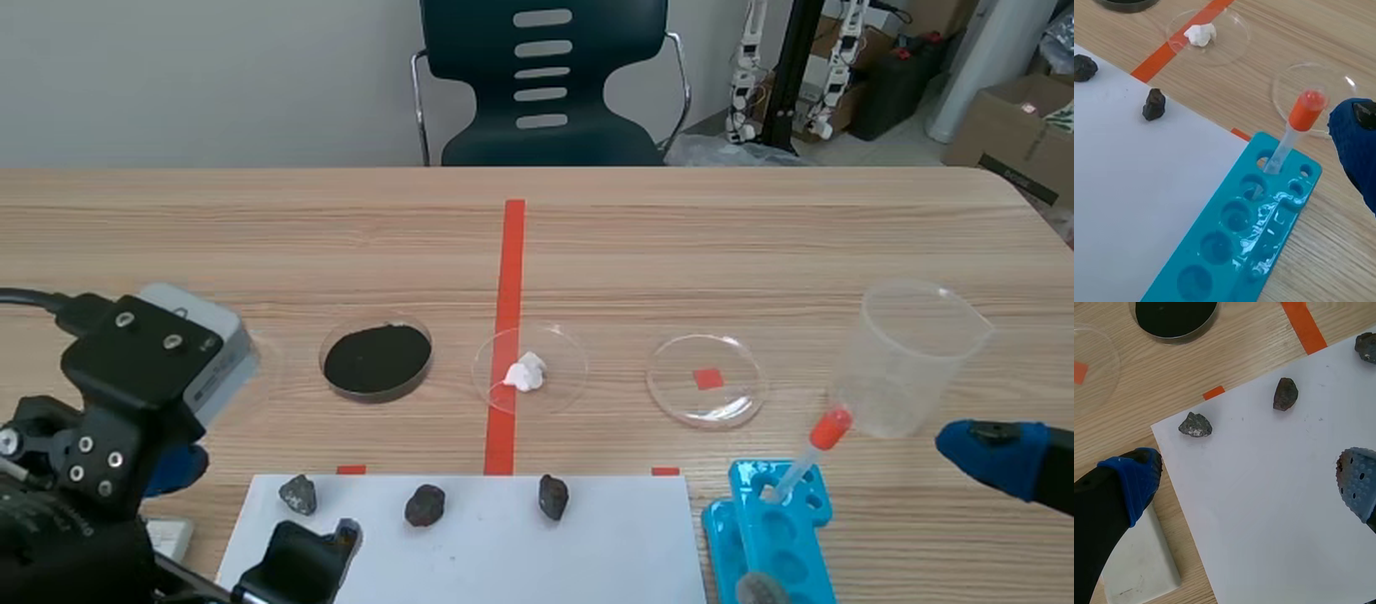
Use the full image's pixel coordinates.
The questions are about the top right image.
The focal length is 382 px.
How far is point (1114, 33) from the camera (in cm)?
41.0
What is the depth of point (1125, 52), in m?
0.394
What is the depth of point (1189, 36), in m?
0.407
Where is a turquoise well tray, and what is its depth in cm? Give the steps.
Pixel: (1216, 245)
Opposite edges: (1189, 230), (1265, 283)
Size in pixels = √((1265 − 1189)² + (283 − 230)²) = 93 px
True size ≈ 5.2 cm
Depth = focal length × true size / size in pixels = 382 × 5.2 / 93 = 21.4 cm
